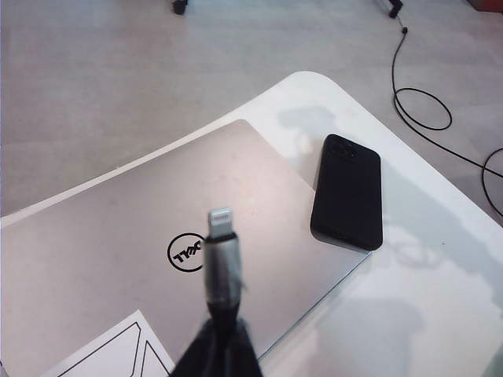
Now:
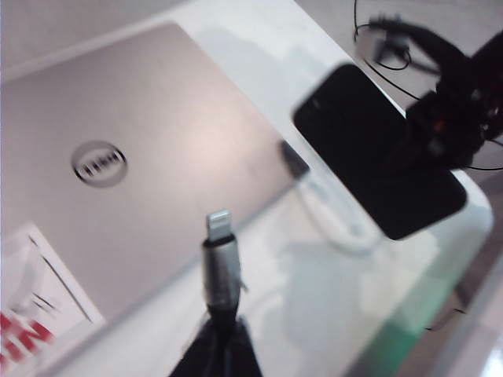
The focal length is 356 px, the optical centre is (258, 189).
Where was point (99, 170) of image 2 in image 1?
[188, 257]
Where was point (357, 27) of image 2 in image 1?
[396, 91]
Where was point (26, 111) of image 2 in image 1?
[129, 208]
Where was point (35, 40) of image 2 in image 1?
[104, 120]
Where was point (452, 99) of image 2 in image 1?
moved
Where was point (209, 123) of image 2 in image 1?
[278, 208]
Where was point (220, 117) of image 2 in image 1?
[287, 202]
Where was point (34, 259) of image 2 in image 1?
[140, 343]
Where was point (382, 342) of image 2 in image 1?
out of view
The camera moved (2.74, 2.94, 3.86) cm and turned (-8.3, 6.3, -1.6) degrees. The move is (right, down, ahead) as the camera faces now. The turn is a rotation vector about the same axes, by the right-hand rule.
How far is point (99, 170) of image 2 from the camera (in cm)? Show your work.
Same point in image 1: (188, 257)
Lens distortion: small
With the camera's turn undone = (188, 257) rotated by (8.3, -6.3, 1.6) degrees = (147, 203)
Disparity in x = 147 − 99 = 48 px
Pixels from centre = 147 − 258 = -111 px
Depth = (focal length × move right − pixels from centre × move ahead) ÷ disparity = (356 × 2.74 − (-111) × 3.86) ÷ 48 = (975.44 − (-428.46)) ÷ 48 = 1403.9 ÷ 48 = 29.2 cm
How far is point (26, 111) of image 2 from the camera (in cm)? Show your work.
Same point in image 1: (129, 208)
Lens distortion: small
With the camera's turn undone = (129, 208) rotated by (8.3, -6.3, 1.6) degrees = (82, 152)
Disparity in x = 82 − 26 = 56 px
Pixels from centre = 82 − 258 = -176 px
Depth = (focal length × move right − pixels from centre × move ahead) ÷ disparity = (356 × 2.74 − (-176) × 3.86) ÷ 56 = (975.44 − (-679.36)) ÷ 56 = 1654.8 ÷ 56 = 29.6 cm
